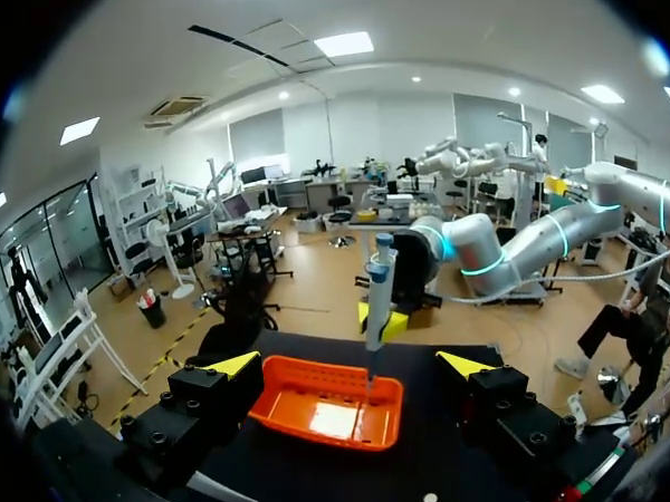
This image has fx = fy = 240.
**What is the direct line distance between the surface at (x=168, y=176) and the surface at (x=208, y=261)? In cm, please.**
245.7 centimetres

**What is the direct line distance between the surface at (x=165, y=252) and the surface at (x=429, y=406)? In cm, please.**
348.6 centimetres

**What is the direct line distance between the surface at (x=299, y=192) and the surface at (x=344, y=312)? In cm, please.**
392.2 centimetres

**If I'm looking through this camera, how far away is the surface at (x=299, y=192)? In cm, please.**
525.5 centimetres

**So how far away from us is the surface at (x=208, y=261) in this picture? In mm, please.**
3222 millimetres

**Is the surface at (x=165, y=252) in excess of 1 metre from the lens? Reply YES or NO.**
YES

